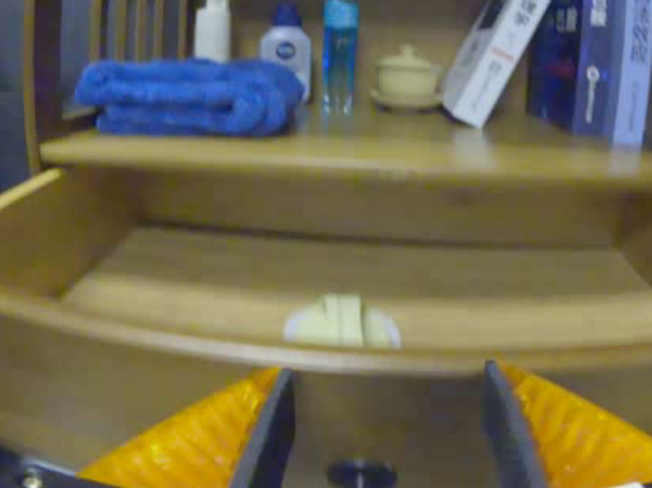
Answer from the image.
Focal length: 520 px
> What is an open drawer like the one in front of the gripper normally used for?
It is used for storing things.
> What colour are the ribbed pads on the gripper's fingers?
Orange
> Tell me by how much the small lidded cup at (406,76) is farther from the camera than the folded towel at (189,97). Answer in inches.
6.4 inches.
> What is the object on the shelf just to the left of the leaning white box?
A small lidded cup on a saucer
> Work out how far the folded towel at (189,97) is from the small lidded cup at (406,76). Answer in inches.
10.5 inches.
